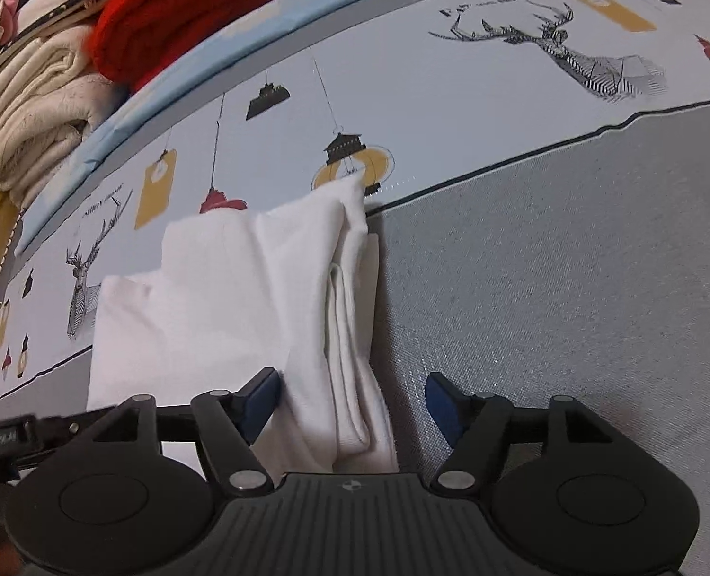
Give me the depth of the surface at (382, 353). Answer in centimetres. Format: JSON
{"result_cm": 19.4}
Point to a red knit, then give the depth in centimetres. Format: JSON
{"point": [177, 29], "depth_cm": 52.2}
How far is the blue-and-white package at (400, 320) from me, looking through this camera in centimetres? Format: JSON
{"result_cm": null}
